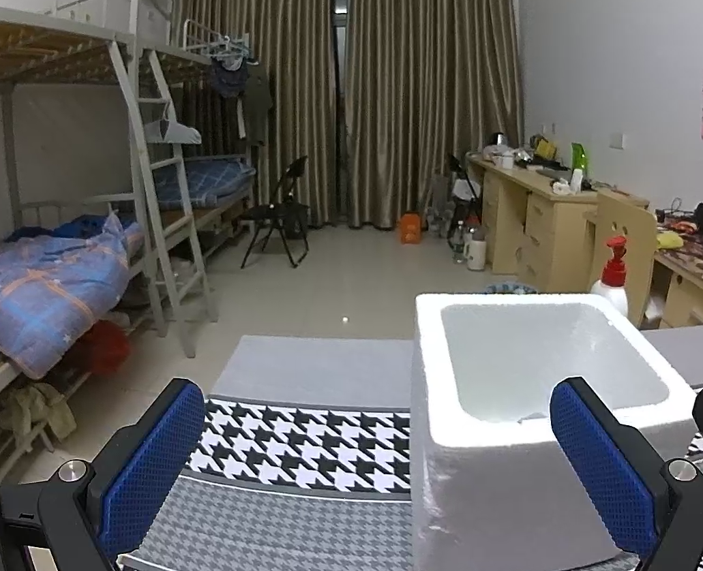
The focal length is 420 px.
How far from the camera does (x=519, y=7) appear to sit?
3.062 m

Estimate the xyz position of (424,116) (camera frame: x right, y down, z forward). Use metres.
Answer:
(0.646, -1.517, 3.519)

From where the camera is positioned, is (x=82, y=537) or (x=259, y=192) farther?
(x=259, y=192)

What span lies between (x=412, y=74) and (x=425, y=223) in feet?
4.515

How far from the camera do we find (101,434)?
134.0 cm

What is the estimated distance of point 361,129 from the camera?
358.7cm

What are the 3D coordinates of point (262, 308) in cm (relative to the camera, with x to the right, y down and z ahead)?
(-51.3, 13.5, 240.2)

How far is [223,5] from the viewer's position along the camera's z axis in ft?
10.520

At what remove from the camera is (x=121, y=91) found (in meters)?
2.786

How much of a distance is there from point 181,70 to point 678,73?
3085 millimetres

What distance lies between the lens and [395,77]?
11.153 ft

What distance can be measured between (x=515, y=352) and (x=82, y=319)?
4.147ft

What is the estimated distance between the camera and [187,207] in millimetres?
1999

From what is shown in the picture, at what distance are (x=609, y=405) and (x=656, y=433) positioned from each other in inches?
4.02

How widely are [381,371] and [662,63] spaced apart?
2029 millimetres

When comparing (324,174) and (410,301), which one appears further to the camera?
(324,174)

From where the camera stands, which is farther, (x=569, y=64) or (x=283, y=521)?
(x=569, y=64)

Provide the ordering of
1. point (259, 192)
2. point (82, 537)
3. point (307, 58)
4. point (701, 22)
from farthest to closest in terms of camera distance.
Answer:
point (259, 192) > point (307, 58) > point (701, 22) > point (82, 537)

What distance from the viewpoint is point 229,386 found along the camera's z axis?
49.4 centimetres

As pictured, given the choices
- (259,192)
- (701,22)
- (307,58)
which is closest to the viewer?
(701,22)

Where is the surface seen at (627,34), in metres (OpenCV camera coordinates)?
(1.485, -1.346, 1.604)

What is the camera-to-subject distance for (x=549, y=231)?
5.937 feet

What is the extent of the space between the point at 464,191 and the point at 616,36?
167.3 cm
